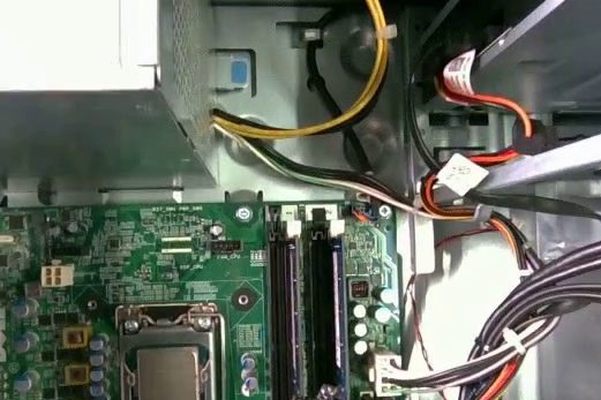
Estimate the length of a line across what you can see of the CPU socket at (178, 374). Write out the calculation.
True size ≈ 4.8 cm
Edges: (120, 376), (218, 374)
Size in pixels = √((218 - 120)² + (376 - 374)²) = 98 px
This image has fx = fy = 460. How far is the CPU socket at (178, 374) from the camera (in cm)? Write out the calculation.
Distance from the camera = focal length × true size / size in pixels = 460 × 4.8 / 98 = 22.5 cm
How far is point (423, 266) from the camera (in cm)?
24.5
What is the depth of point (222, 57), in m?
0.247
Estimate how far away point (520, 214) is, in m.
0.219
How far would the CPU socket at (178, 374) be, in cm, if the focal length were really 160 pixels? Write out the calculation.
Distance from the camera = focal length × true size / size in pixels = 160 × 4.8 / 98 = 7.8 cm
